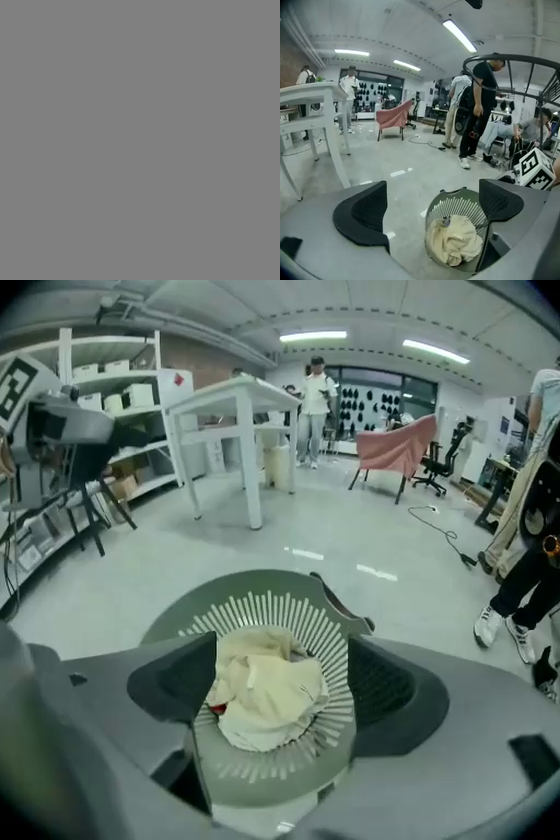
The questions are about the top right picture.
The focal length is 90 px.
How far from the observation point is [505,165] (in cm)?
105.3

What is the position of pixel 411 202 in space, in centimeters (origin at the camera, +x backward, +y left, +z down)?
(-57.4, 7.3, 46.5)

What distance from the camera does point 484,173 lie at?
0.906 m

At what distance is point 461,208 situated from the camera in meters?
0.385

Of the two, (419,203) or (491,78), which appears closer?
(419,203)

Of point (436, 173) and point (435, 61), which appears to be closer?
point (436, 173)

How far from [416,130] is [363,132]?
5.343ft

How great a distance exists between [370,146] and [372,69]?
463.0 cm

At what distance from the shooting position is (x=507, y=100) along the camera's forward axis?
5.381ft

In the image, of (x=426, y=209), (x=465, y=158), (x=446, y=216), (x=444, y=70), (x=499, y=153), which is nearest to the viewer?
(x=446, y=216)

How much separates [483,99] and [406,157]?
4.070ft

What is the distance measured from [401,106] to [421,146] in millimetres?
874

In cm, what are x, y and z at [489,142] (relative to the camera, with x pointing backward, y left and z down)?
(-138.7, -133.3, 5.6)

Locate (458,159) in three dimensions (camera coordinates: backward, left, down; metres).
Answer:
(-1.225, -0.577, 0.308)

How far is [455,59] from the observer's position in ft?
7.984

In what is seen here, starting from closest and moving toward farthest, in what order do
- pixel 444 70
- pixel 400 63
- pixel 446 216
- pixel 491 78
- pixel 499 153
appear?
1. pixel 446 216
2. pixel 491 78
3. pixel 499 153
4. pixel 400 63
5. pixel 444 70

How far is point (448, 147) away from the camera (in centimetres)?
167.7

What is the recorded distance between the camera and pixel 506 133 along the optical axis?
1275 mm

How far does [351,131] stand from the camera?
2.097 meters

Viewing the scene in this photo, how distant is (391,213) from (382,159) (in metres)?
0.716

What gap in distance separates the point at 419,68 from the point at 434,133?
3018 millimetres

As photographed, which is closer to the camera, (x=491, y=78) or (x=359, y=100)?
(x=491, y=78)

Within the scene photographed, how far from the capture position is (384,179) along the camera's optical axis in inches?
30.69
